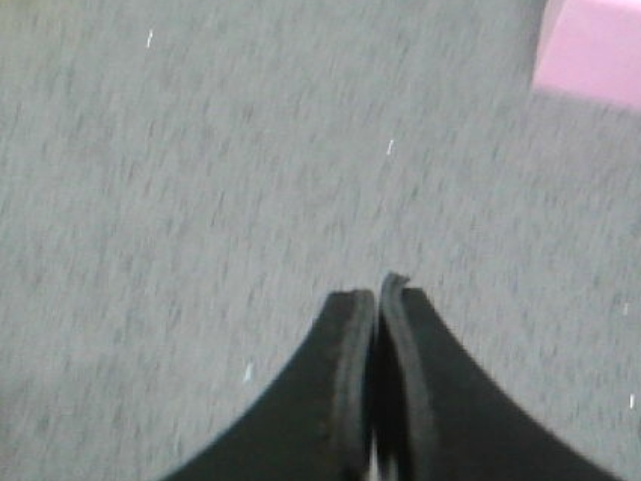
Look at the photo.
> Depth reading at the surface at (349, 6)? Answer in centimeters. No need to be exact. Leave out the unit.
40
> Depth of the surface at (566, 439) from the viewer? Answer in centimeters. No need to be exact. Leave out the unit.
27
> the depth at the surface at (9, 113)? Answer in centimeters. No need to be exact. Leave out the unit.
34
